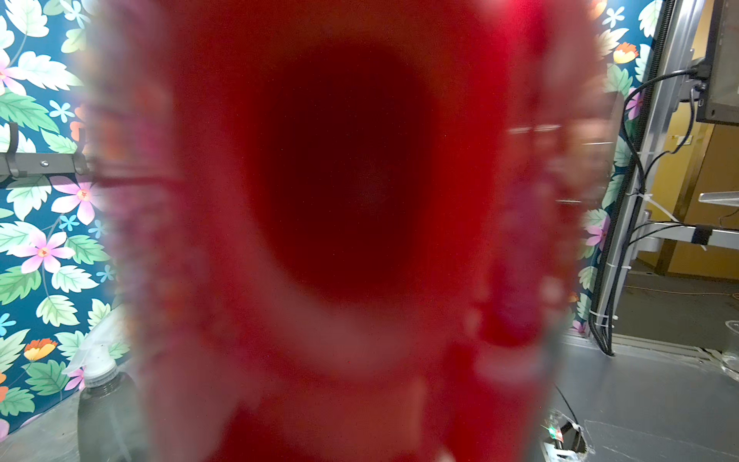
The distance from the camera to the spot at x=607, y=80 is 0.48 metres.
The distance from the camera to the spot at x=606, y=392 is 0.51 metres.
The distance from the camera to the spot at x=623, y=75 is 0.48 metres.
